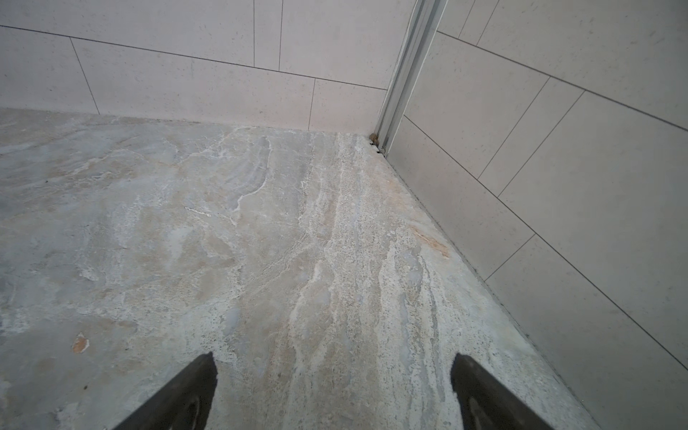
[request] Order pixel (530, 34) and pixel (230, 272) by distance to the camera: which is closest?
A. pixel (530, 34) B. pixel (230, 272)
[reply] B.
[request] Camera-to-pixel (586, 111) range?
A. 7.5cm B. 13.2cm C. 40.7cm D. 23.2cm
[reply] D.
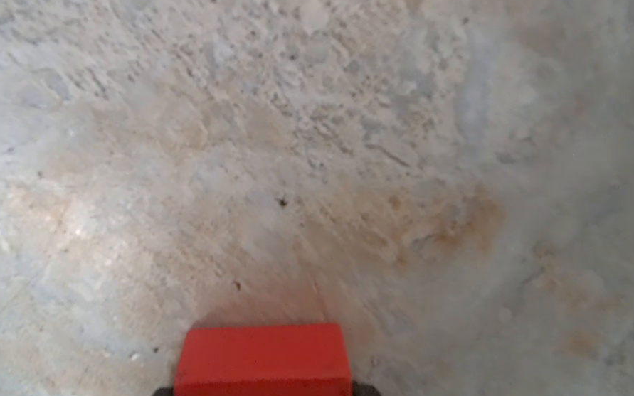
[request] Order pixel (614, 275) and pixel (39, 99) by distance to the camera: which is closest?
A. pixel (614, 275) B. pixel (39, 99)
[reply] B.
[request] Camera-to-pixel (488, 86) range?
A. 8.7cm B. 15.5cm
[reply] A.
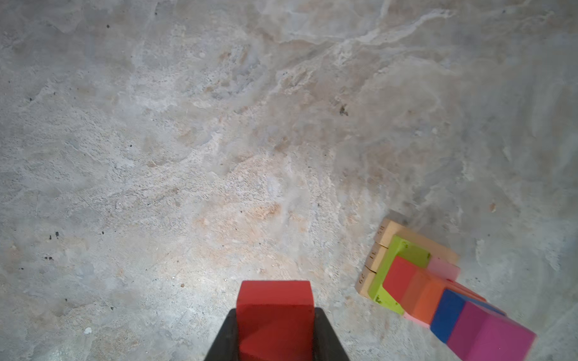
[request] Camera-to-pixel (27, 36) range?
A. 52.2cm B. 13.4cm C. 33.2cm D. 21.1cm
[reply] D.
